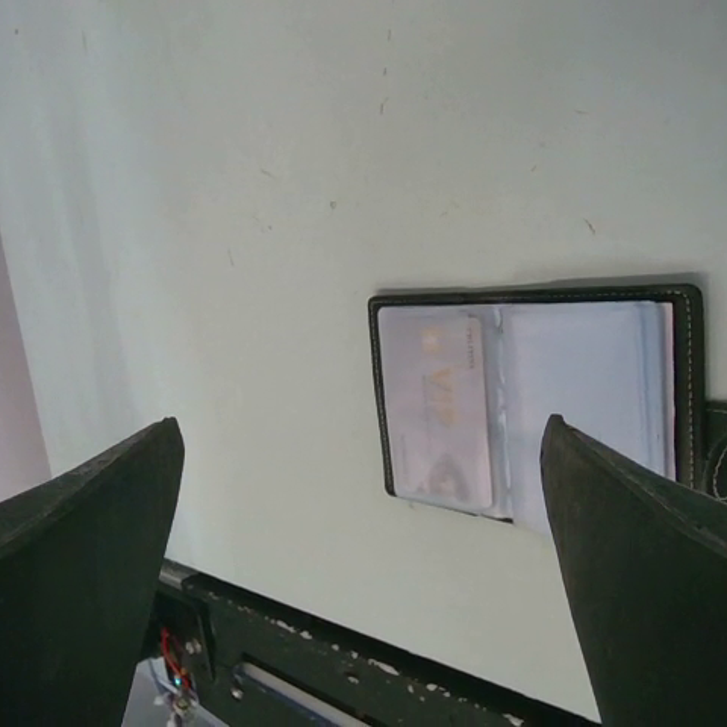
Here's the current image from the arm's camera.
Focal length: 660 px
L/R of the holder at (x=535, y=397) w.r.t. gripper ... right
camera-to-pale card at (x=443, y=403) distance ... 301 mm
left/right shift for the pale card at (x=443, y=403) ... right 37 mm
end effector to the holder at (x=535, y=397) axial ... 74 mm
